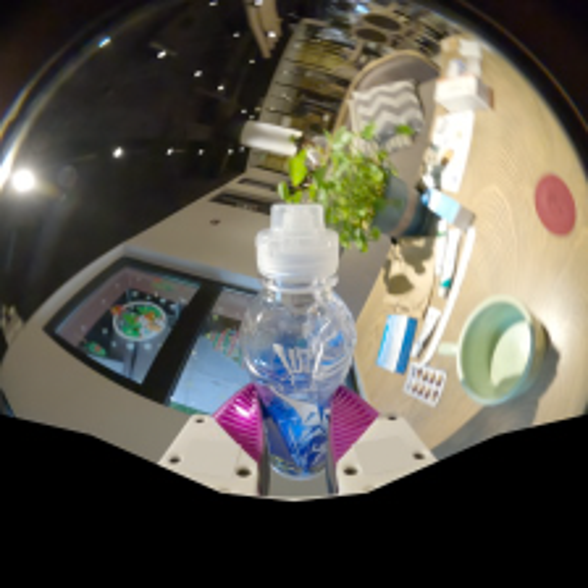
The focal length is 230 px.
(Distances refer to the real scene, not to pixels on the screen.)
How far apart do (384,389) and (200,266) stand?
1.729m

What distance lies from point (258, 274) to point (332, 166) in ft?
5.246

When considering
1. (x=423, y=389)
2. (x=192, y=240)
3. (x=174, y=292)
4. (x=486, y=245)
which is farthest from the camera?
(x=192, y=240)

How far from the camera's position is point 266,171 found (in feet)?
18.466

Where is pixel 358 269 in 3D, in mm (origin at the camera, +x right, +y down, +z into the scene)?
(312, -117, 1106)

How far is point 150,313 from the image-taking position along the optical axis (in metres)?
1.279

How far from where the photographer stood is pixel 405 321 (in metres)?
0.377

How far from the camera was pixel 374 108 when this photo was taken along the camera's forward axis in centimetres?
88.0

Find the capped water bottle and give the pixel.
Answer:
(295, 347)

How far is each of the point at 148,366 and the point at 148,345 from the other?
0.156 m

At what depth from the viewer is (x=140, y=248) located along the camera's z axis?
1695 millimetres

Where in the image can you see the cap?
(297, 242)

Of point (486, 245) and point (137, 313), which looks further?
point (137, 313)

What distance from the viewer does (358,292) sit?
1093 millimetres

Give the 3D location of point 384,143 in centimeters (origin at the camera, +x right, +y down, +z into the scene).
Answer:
(49.3, -82.8, 99.4)

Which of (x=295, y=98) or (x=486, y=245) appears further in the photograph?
(x=295, y=98)

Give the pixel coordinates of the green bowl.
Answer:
[494, 347]

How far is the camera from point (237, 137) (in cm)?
424.0

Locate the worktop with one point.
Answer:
(500, 253)

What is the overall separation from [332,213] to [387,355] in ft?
0.931

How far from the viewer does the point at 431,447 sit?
229 mm
